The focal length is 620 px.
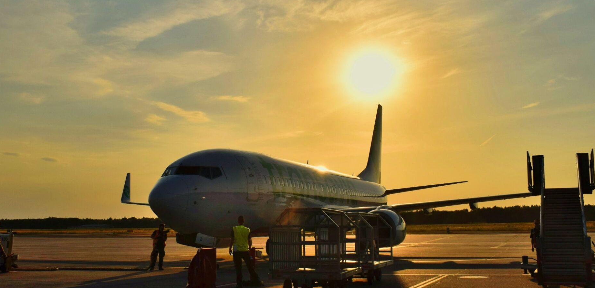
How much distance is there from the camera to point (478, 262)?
24.8 m

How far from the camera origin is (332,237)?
55.8ft

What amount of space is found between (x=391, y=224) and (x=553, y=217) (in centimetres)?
599

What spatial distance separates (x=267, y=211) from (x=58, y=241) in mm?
40156

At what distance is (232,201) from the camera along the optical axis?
2158 centimetres

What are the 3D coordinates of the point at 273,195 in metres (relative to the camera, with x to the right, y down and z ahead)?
(-0.93, 2.00, 24.15)

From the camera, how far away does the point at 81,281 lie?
60.0 ft

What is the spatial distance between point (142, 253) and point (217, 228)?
15.9 meters

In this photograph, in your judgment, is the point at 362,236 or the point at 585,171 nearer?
the point at 362,236

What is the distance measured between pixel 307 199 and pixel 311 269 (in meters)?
12.8

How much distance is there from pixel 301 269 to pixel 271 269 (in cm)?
78

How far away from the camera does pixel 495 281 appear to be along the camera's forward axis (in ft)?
57.0

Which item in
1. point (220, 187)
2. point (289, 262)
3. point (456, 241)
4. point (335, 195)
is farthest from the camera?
point (456, 241)

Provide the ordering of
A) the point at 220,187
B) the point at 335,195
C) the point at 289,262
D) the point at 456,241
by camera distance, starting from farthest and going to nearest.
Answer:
1. the point at 456,241
2. the point at 335,195
3. the point at 220,187
4. the point at 289,262

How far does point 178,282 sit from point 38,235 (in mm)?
66088

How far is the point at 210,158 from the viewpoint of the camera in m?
22.2

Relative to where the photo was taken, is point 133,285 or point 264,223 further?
point 264,223

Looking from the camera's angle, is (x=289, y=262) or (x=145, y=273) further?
(x=145, y=273)

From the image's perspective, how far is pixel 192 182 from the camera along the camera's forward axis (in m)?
20.6

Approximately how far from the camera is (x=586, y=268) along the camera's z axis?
52.3ft

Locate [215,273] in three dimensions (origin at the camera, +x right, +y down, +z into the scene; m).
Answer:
(-1.99, 3.13, 14.96)

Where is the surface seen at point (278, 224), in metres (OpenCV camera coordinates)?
(-0.51, 2.13, 16.40)

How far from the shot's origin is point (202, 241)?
21.4 metres
